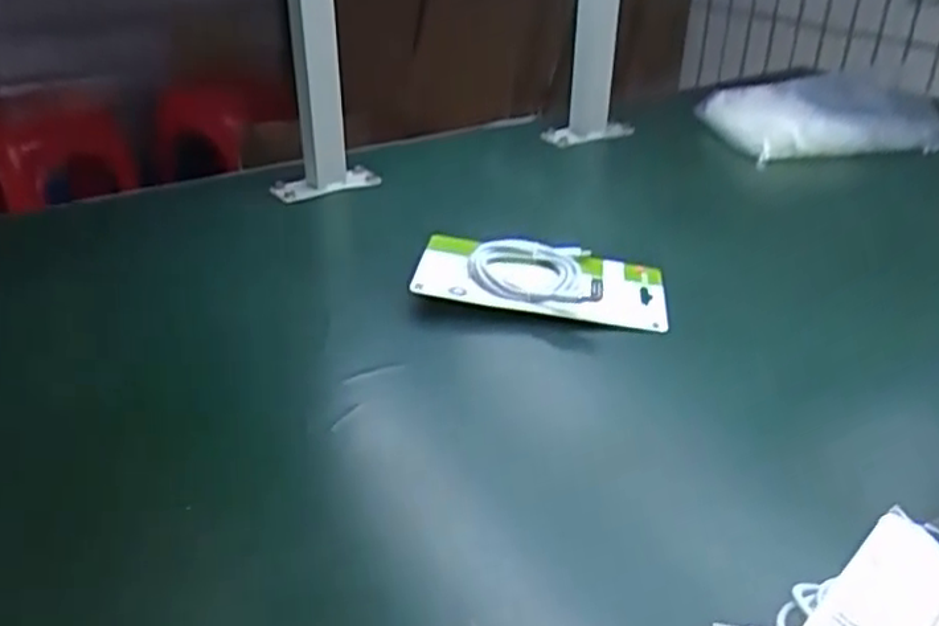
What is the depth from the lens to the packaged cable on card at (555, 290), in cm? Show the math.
Edges: (419, 259), (666, 298)
Physical size across the line of sight ≈ 18.1 cm
Size in pixels = √((666 - 419)² + (298 - 259)²) = 250 px
Focal length ≈ 870 px
Depth = focal length × physical size / size in pixels = 870 × 18.1 / 250 = 63.0 cm
